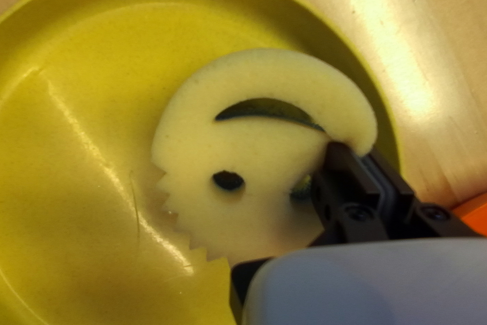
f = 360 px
the cream smiley-face sponge aperture needed: 0.067 m.
the cream smiley-face sponge major axis length: 0.100 m.
